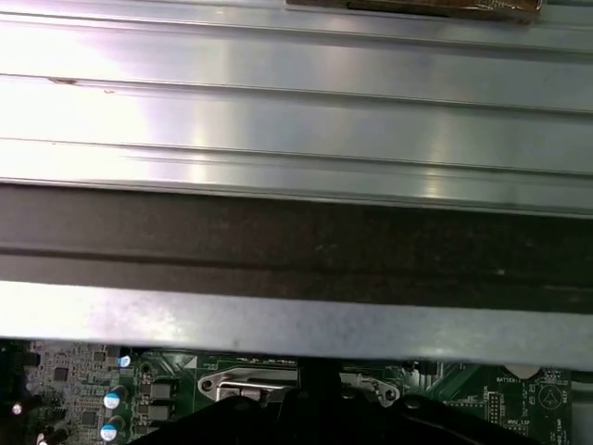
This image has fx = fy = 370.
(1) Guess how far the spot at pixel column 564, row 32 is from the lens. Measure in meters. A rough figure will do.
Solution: Approximately 0.23 m.
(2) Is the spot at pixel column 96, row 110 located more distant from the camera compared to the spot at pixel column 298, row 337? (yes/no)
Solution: Yes.
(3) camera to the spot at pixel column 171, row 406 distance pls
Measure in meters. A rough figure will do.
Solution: Approximately 0.18 m.
